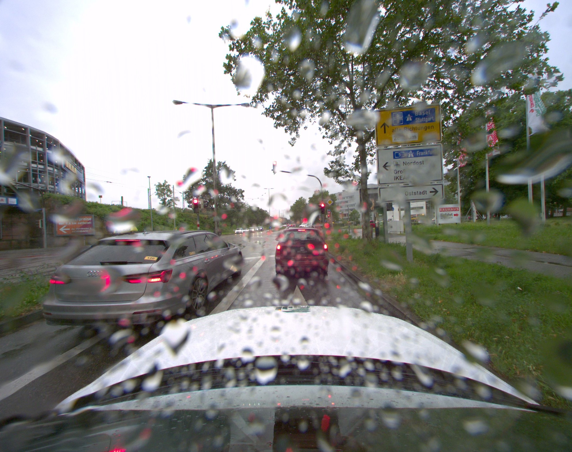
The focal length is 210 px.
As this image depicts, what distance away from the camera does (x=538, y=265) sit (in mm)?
6315

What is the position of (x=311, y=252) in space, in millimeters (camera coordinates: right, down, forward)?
(618, 801, 6182)

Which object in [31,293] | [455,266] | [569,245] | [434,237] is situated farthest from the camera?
[434,237]

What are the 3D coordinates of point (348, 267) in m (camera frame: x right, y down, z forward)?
(1.90, 1.37, 6.94)

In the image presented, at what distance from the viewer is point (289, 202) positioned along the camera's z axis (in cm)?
613

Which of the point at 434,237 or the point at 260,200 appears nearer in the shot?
the point at 434,237

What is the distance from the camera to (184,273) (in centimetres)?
331

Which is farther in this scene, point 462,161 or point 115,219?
point 115,219

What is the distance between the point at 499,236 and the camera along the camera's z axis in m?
11.6

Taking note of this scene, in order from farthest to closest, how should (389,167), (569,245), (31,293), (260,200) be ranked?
(260,200)
(569,245)
(389,167)
(31,293)

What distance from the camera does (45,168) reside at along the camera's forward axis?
56751 mm

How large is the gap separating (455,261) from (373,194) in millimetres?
3019

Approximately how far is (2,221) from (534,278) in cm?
4527

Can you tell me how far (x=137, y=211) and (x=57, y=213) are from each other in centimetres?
1502

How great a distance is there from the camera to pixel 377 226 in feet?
22.8

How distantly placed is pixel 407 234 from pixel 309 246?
16.5 metres

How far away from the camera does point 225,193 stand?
224 feet

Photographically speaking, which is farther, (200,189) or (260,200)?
(200,189)

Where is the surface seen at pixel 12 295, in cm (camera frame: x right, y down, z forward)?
(-506, 127, 390)

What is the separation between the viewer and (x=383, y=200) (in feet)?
22.3

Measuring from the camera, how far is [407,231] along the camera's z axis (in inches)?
871

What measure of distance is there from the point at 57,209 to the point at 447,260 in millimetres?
42137

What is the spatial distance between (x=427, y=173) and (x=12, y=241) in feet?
142
